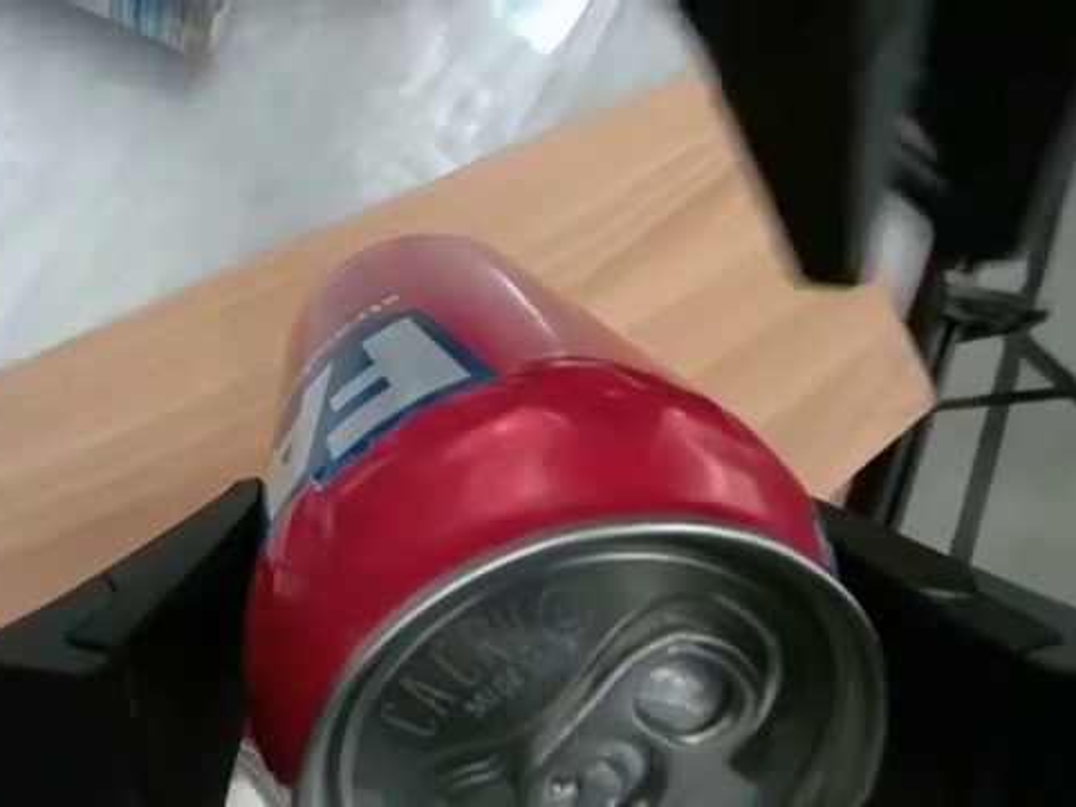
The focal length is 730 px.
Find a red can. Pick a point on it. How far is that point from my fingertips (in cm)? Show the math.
Where the fingertips would meet: pixel (504, 529), depth: about 10.9 cm
Red can: pixel (557, 626), depth: about 6.3 cm
Forward = object depth - fingertip depth = 6.3 - 10.9 = -4.6 cm
Right of the fingertips: about 0.0 cm
Down from the fingertips: about 0.1 cm
Total distance = sqrt(forward^2 + right^2 + down^2) = sqrt((-4.6)^2 + 0.0^2 + 0.1^2) = 4.6 cm
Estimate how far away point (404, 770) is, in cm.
6.6
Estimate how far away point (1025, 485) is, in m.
1.661
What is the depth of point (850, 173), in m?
0.112
